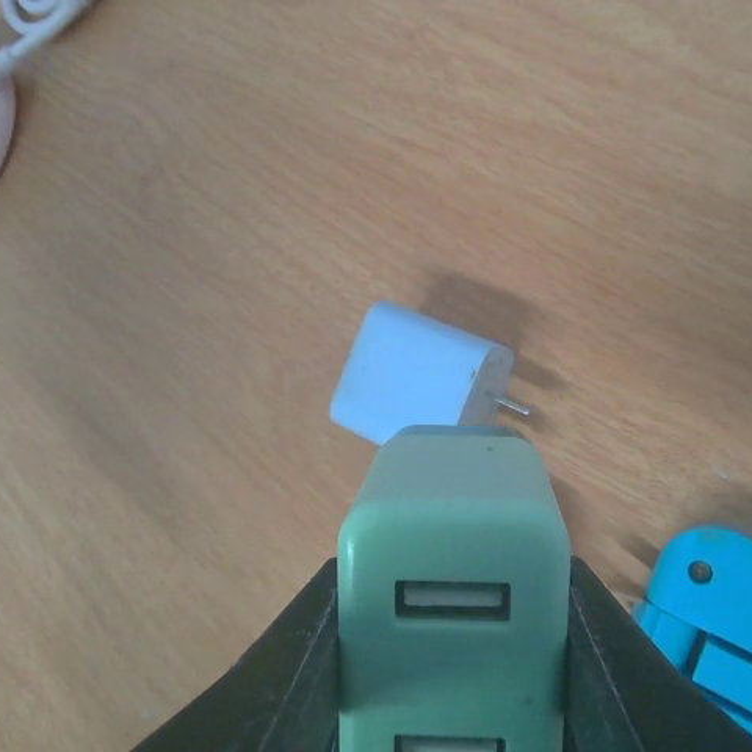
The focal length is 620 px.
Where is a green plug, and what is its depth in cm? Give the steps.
Location: (451, 536)
Edge pixels: (339, 589), (567, 589)
Size in pixels = 567 − 339 = 228 px
True size ≈ 2.9 cm
Depth = focal length × true size / size in pixels = 620 × 2.9 / 228 = 7.9 cm
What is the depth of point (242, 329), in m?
0.243
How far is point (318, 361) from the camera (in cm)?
22.6
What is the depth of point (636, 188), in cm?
18.7
